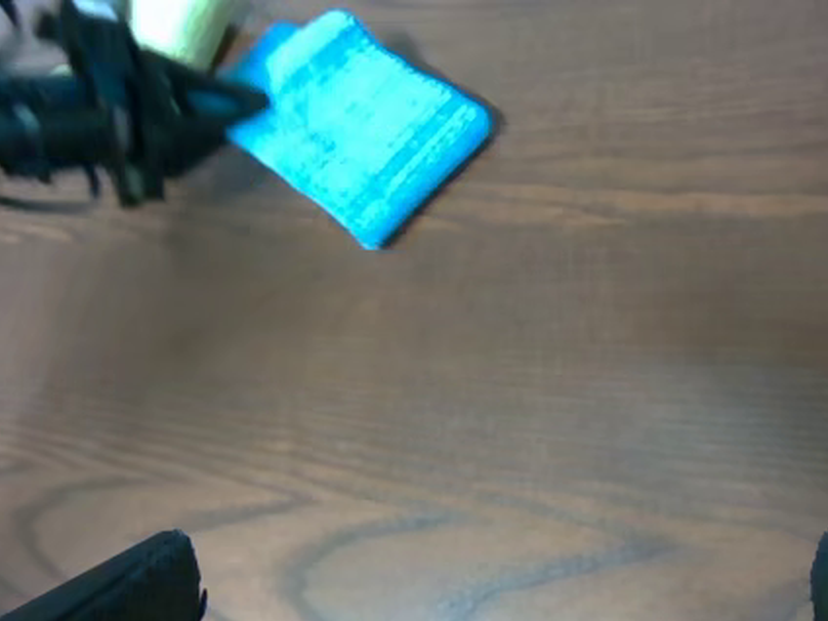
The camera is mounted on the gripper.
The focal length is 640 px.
1. Would you mind estimating how wide the blue cloth seen at (368,129) is?
A: 16.0 cm
B: 11.2 cm
B
2. Checking: how far is the blue cloth seen at (368,129) from my camera right now?
A: 27.0 cm
B: 41.0 cm
B
